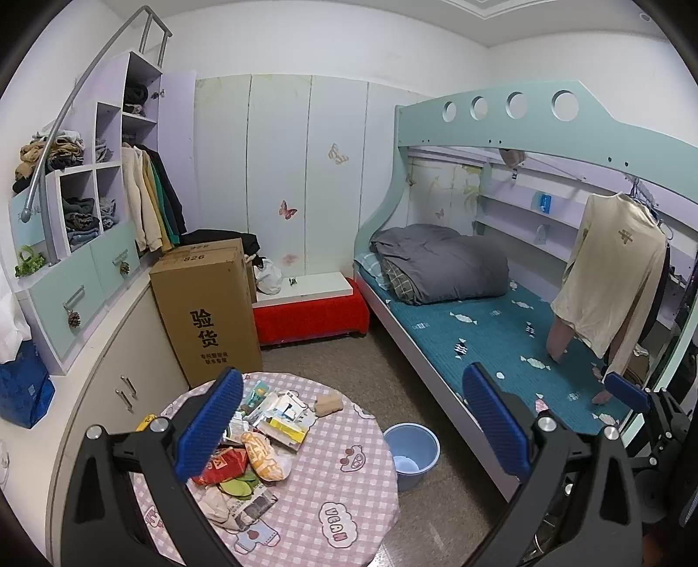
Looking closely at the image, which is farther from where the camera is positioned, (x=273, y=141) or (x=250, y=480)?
(x=273, y=141)

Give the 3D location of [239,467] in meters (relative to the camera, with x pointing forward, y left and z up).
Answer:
(0.366, 0.194, -0.307)

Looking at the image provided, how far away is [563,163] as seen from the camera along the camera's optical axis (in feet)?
3.62

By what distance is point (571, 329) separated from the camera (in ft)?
2.85

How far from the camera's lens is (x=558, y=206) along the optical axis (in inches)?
54.73

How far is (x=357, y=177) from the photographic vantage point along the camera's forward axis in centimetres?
176.4

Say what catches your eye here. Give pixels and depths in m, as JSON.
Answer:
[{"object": "pink checked cloth", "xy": [340, 493], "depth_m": 0.389}, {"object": "tall cardboard box", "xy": [205, 314], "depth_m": 1.127}, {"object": "light blue bucket", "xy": [410, 454], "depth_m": 1.040}, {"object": "red bench", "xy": [310, 314], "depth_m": 1.716}, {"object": "bunk bed", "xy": [502, 336], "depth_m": 1.278}]

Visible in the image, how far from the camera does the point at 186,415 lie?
74 millimetres

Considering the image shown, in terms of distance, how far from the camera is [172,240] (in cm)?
115.2

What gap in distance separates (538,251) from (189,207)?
8.112 ft

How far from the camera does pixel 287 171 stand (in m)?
1.60

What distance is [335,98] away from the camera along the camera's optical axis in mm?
1451

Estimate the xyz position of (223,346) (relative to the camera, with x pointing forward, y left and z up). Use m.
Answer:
(1.235, 0.644, -0.274)

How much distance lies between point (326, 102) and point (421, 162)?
2.744ft

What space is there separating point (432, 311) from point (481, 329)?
1.009 feet

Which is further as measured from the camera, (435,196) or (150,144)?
(435,196)

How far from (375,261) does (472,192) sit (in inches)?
44.80

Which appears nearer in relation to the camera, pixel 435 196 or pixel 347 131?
pixel 347 131
